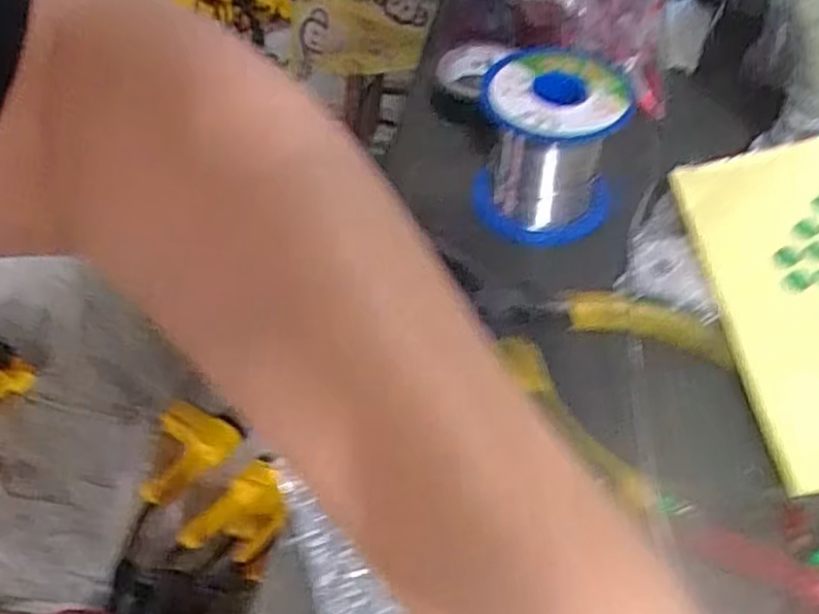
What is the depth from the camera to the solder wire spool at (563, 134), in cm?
34.8
